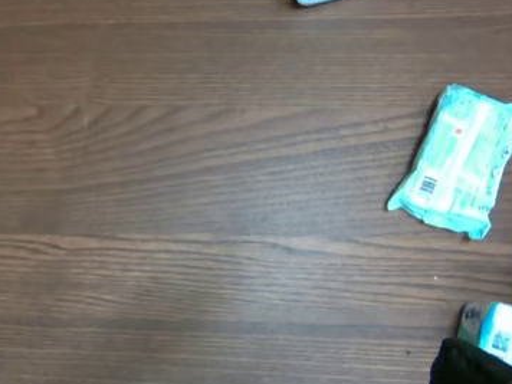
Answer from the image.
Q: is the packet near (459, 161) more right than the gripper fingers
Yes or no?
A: yes
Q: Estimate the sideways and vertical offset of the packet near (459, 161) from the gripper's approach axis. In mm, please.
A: Move 212 mm to the right and 75 mm down.
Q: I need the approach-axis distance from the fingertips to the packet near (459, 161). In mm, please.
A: Estimated 290 mm.
